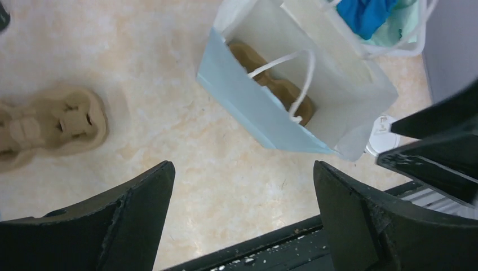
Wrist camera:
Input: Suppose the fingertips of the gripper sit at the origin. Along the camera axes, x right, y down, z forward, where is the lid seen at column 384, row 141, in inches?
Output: 11.0, -0.3, 13.0
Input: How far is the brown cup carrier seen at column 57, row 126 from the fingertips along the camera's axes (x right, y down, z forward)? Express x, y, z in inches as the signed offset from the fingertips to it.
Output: -12.2, -1.3, 10.0
